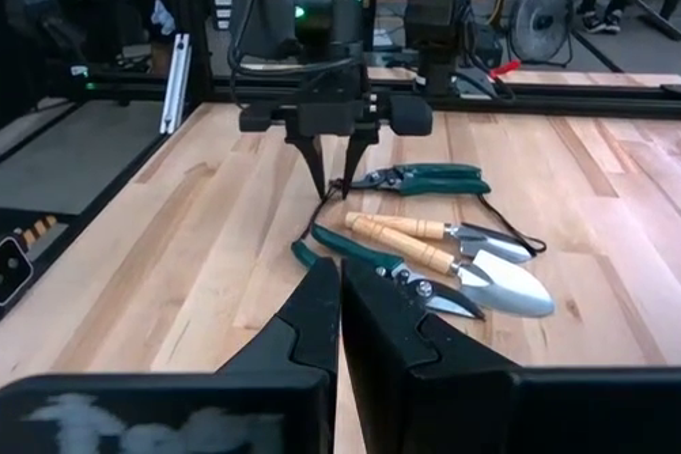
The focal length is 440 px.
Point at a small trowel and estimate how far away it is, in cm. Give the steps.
Position in the image: (479, 238)
Opposite edges: (355, 212), (532, 256)
Size in pixels = sqrt((532 - 355)^2 + (256 - 212)^2) = 182 px
Physical size: about 16.0 cm
Depth = focal length * physical size / size in pixels = 440 * 16.0 / 182 = 38.7 cm
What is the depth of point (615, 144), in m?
0.540
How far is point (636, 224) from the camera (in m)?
0.414
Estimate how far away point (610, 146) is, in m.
0.537
